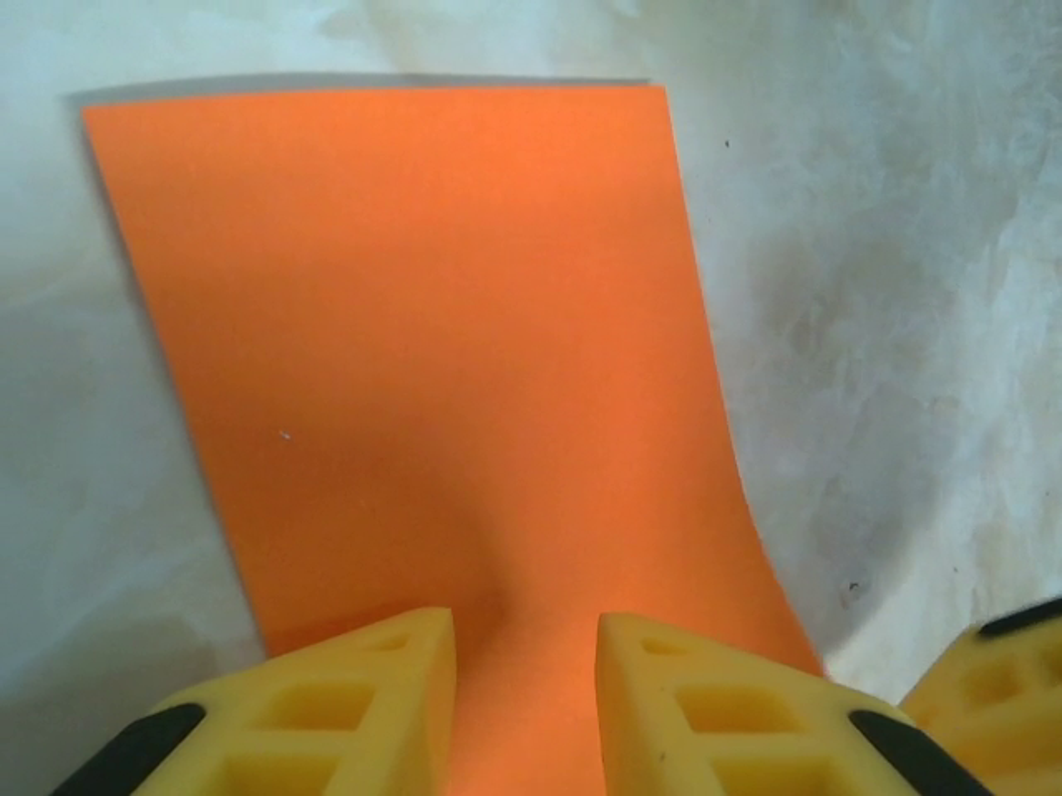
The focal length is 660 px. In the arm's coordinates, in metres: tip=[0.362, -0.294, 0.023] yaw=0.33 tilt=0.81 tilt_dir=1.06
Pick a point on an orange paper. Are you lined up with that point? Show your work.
Orange paper: at (425, 307)
Where the gripper would land if it went straight down: (490, 627)
Offset right in the picture ≈ -0.012 m
Offset up in the picture ≈ 0.048 m
Picture right, in the arm's axes = (cos(yaw), sin(yaw)) = (cos(0.33), sin(0.33)) = (0.946, 0.324)
Picture up, in the arm's axes = (-sin(yaw), cos(yaw)) = (-0.324, 0.946)
Move = offset right · picture right + offset up · picture up = -0.012 · (0.946, 0.324) + 0.048 · (-0.324, 0.946) = (-0.027, 0.042) m
Target = tip + move = (0.362, -0.294) + (-0.027, 0.042) = (0.335, -0.252) m
Length of the move = √((-0.027)² + 0.042²) = 0.050 m
Lined up (within 0.02 m)? 0.050 ≥ 0.02, so no
